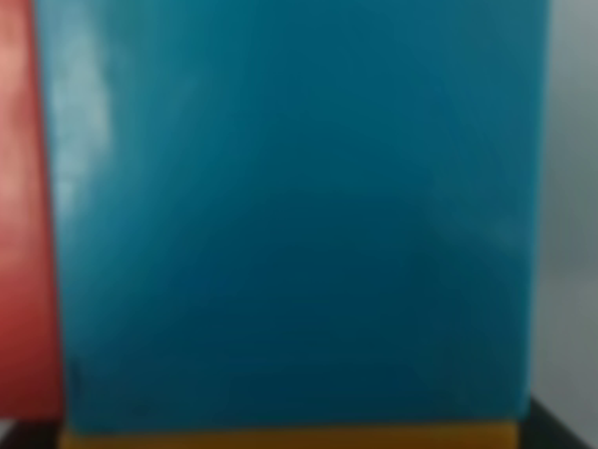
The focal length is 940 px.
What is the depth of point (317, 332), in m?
0.08
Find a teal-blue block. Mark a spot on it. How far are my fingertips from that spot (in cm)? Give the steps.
Where the fingertips would meet: pixel (262, 410), depth: about 12.0 cm
Teal-blue block: pixel (294, 123), depth: about 7.9 cm
Forward = object depth - fingertip depth = 7.9 - 12.0 = -4.1 cm
Right of the fingertips: about 0.1 cm
Down from the fingertips: about -3.4 cm
Total distance = sqrt(forward^2 + right^2 + down^2) = sqrt((-4.1)^2 + 0.1^2 + (-3.4)^2) = 5.3 cm
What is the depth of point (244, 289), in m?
0.08
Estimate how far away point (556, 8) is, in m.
0.12
